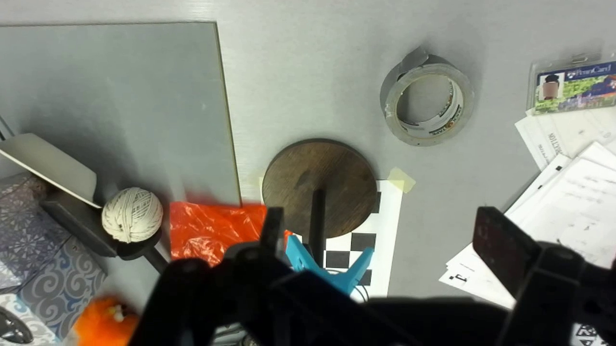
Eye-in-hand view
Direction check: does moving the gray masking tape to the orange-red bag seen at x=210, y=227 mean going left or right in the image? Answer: Left.
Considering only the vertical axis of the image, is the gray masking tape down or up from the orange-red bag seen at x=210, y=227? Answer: Up.
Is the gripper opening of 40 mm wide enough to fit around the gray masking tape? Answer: No.
